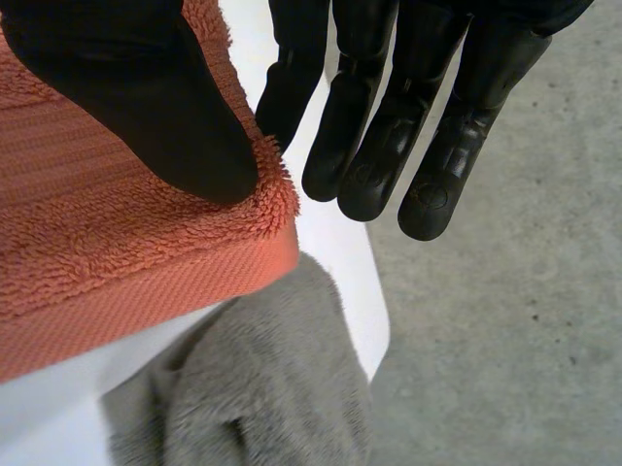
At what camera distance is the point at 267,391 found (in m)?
0.16

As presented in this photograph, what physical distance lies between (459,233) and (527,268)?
10.1 cm

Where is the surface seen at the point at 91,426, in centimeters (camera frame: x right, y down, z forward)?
(-10.1, 9.2, 17.7)

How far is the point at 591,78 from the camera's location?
0.46m

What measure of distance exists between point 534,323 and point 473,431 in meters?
0.21

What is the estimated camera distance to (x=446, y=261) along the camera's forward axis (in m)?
0.57

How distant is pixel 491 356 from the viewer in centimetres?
57.3

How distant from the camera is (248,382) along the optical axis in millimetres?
159

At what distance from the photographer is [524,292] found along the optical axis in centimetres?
53.7

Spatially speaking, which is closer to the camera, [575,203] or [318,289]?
[318,289]

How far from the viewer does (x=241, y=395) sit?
15.4 centimetres

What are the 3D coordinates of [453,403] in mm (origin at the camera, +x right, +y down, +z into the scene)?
(235, 280, 612)

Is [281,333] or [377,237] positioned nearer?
[281,333]

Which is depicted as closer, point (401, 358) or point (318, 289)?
point (318, 289)

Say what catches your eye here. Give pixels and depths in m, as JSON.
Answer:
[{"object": "grey cloth", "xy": [263, 398], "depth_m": 0.158}]

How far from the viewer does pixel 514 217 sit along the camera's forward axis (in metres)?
0.52

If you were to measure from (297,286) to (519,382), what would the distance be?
1.557 feet
